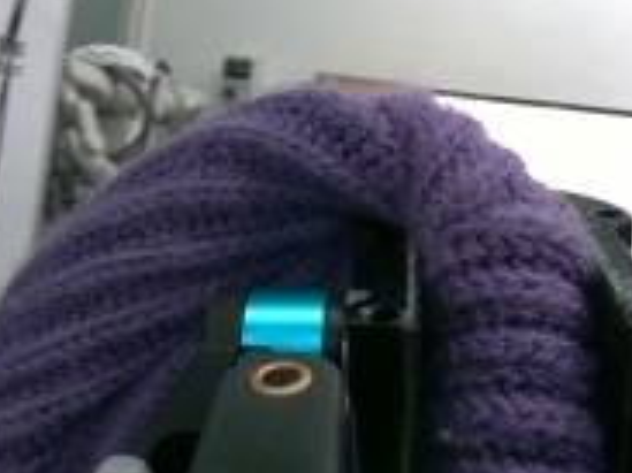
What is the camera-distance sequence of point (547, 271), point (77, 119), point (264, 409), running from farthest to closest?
point (77, 119) → point (547, 271) → point (264, 409)

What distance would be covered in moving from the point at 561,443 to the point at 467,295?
1.9 centimetres

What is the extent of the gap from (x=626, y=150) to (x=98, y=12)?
2.730 m

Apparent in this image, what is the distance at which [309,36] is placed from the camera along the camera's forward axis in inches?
139.77

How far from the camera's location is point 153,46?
384.6 cm

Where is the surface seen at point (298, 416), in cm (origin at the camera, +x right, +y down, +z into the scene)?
(-0.1, 1.5, 6.5)

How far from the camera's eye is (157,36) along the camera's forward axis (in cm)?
383.3

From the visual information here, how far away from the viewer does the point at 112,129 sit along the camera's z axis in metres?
3.126

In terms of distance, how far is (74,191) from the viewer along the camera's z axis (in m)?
2.988

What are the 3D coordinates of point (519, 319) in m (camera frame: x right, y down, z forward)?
(0.023, 0.010, 0.084)

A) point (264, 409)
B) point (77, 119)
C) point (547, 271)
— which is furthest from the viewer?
point (77, 119)

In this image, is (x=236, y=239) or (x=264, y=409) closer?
(x=264, y=409)

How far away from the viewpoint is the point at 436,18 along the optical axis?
10.890 feet

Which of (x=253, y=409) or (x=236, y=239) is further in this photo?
(x=236, y=239)

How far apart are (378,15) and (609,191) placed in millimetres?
1962

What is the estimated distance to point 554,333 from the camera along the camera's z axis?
0.084 metres

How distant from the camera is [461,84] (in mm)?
3294

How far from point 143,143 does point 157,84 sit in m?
0.282

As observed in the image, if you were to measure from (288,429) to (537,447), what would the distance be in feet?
0.101

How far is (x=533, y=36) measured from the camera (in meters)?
3.164

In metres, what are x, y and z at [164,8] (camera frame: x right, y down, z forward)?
(-0.738, -1.128, 3.813)

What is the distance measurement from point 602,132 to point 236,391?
181.5 centimetres
